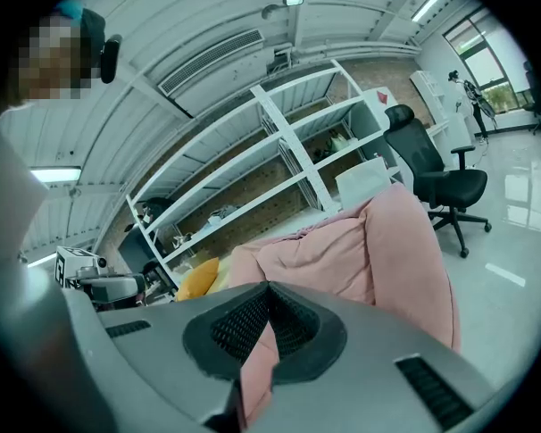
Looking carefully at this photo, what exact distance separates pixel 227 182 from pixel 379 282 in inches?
72.55

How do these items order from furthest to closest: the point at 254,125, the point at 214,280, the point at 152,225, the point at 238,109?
the point at 254,125
the point at 152,225
the point at 238,109
the point at 214,280

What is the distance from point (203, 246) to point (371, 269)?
2.259 m

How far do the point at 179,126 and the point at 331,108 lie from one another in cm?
207.5

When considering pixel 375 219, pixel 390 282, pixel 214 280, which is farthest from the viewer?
pixel 214 280

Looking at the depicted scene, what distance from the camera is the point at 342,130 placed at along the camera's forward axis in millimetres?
1654

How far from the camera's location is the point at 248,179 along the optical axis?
1.849 metres

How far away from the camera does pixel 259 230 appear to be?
196.7cm

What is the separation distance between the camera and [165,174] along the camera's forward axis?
1.310 meters

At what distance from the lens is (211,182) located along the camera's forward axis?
4.134 feet

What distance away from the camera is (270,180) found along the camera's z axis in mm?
1841

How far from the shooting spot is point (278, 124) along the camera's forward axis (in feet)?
3.595

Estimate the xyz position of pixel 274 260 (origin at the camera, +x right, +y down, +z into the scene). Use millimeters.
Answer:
(13, 146, 436)

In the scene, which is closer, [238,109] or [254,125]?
[238,109]

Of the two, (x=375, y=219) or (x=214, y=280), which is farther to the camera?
(x=214, y=280)

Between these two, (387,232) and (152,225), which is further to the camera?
(152,225)

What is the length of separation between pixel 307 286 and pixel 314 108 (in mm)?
2267

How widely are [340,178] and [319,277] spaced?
3.589 feet

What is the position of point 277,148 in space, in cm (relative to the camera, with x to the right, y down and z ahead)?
(7.9, -80.6, 150.8)

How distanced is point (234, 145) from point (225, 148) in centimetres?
13.6

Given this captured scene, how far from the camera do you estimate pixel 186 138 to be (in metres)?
1.774

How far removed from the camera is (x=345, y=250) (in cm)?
30.8

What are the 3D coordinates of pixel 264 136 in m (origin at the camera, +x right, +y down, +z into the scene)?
(-0.081, -1.124, 1.730)
